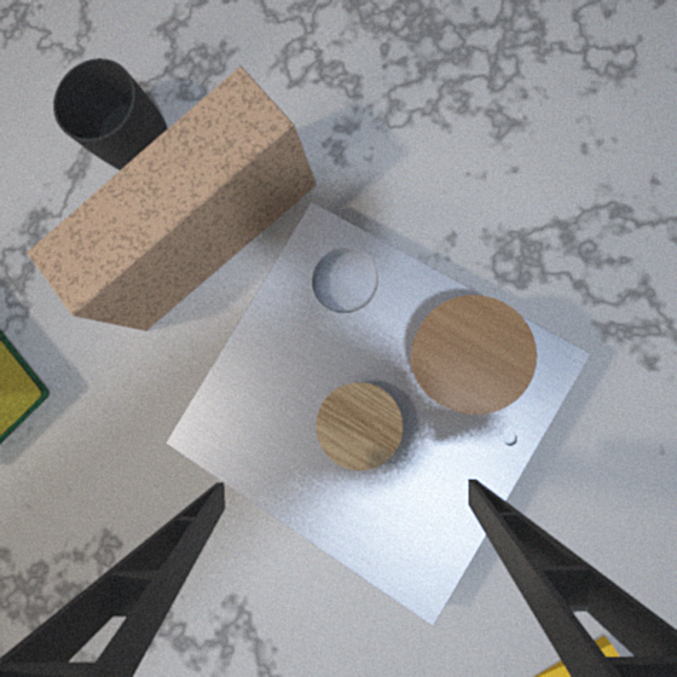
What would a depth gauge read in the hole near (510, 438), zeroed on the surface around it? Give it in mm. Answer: 3 mm
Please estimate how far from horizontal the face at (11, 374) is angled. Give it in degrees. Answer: 90 deg
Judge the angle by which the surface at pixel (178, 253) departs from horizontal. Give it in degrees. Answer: 90 deg
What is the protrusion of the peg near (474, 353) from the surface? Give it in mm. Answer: 25 mm
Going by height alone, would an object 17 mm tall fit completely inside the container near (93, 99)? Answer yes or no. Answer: Yes
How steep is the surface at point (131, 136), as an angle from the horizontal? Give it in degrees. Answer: 89 deg
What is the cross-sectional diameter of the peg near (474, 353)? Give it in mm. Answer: 53 mm
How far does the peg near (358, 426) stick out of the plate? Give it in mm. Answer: 9 mm
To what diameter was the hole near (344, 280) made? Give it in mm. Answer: 35 mm
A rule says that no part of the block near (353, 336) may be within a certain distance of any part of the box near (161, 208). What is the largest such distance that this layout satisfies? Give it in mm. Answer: 15 mm
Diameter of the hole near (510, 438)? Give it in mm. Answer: 7 mm
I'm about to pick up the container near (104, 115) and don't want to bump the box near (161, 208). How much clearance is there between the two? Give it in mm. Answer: 40 mm
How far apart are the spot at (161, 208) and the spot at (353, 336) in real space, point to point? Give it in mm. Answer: 109 mm
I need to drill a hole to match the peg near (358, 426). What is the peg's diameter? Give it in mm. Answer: 42 mm
